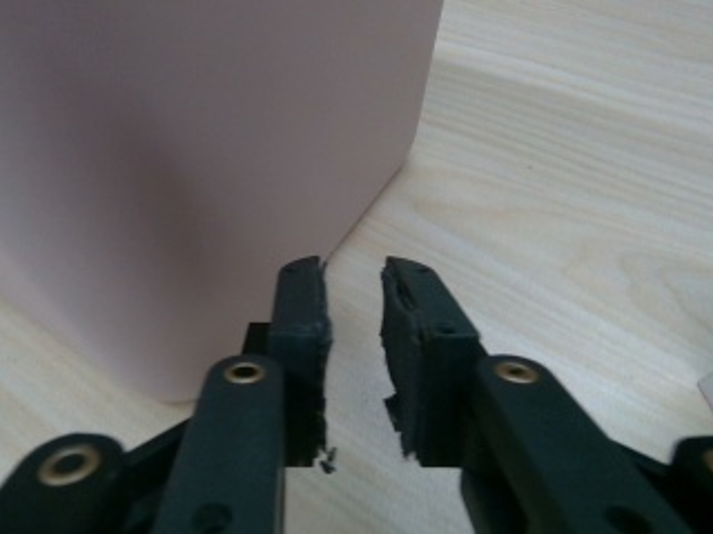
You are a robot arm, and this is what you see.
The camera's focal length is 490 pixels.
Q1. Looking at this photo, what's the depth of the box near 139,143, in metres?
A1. Around 0.062 metres

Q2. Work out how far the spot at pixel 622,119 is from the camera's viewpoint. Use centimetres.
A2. Around 23.1 centimetres

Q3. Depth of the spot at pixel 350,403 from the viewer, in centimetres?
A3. Around 14.1 centimetres

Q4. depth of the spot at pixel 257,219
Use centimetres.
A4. Around 9.4 centimetres

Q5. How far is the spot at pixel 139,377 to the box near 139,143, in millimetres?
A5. Around 59 millimetres

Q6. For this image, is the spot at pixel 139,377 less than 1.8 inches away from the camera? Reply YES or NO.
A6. NO

